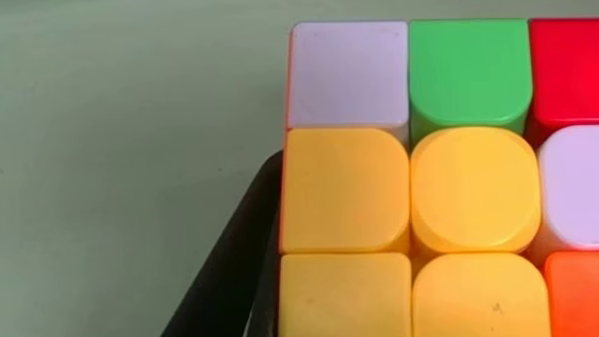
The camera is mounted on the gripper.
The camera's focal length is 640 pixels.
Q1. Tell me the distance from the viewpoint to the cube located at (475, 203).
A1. 9.4 cm.

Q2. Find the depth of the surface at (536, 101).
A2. 9.8 cm.

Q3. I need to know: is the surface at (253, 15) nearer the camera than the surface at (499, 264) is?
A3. No.

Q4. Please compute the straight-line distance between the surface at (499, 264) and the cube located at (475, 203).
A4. 1.0 cm.

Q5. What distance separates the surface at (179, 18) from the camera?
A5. 17.4 cm.

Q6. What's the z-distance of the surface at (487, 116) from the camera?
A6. 9.8 cm.

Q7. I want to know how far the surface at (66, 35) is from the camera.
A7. 17.8 cm.

